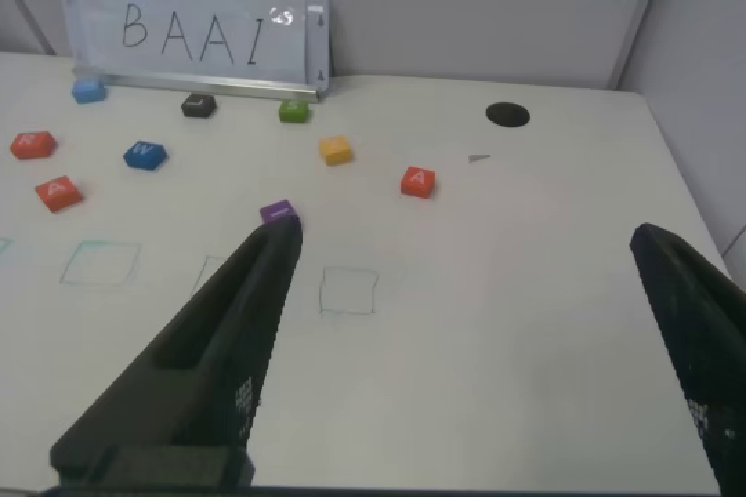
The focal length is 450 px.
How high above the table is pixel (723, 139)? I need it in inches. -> 2.3 in
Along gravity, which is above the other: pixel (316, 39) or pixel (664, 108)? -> pixel (316, 39)
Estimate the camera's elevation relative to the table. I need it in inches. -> 13.0 in
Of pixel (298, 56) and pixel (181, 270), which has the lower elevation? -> pixel (181, 270)
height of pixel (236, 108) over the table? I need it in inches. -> 0.0 in
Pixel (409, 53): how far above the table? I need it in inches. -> 1.3 in
